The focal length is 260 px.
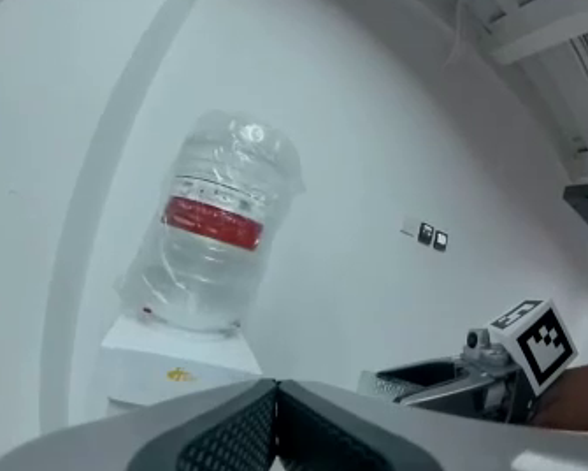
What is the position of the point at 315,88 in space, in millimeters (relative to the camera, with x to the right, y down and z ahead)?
(95, -629, 1063)

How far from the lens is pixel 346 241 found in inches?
43.90

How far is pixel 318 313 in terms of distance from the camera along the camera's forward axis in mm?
1060

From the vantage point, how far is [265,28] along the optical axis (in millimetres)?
971

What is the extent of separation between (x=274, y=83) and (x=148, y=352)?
40.41 inches

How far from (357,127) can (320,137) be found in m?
0.206

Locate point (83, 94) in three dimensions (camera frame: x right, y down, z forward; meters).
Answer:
(-0.479, -0.337, 0.470)

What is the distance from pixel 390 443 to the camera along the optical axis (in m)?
0.058

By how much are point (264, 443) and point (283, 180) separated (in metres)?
0.507

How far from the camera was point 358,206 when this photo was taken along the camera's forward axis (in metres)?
1.141

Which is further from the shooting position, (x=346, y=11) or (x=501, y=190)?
(x=501, y=190)

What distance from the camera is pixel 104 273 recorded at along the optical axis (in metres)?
0.732

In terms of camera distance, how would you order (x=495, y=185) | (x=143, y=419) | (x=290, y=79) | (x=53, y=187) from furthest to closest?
(x=495, y=185)
(x=290, y=79)
(x=53, y=187)
(x=143, y=419)

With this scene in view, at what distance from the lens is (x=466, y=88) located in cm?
146.8

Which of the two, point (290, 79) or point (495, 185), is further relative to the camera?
point (495, 185)

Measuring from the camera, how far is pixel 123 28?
0.501 metres

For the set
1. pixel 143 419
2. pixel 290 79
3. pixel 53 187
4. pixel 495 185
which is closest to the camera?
pixel 143 419

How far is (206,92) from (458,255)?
1492mm

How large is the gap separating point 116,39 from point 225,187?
0.504 meters

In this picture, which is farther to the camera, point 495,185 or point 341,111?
point 495,185

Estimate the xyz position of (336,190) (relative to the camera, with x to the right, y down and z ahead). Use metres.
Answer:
(0.177, -0.188, 1.098)

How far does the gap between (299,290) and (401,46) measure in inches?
55.80

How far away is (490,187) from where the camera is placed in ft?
4.989
